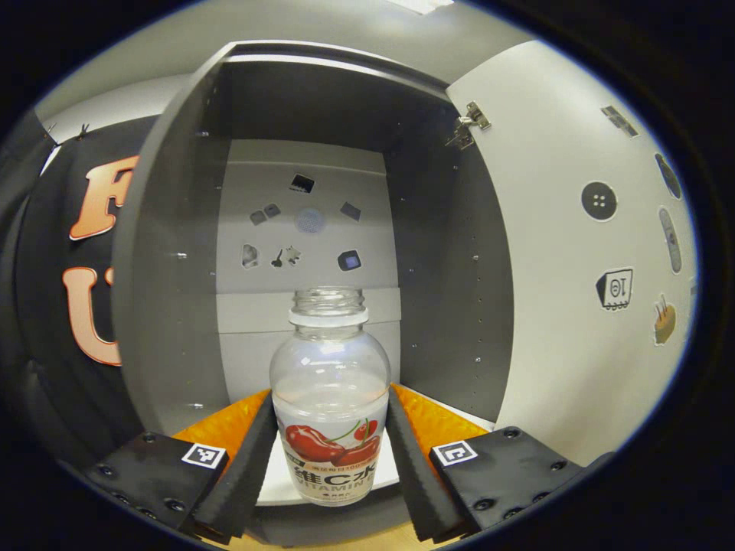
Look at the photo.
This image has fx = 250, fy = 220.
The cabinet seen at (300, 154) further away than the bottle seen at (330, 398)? Yes.
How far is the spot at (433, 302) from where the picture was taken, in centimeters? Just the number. 39.9
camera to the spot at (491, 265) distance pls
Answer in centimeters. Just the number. 29.4
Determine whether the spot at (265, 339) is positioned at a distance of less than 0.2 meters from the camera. No.
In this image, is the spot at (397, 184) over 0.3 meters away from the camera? Yes.
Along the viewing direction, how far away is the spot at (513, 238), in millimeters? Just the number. 257
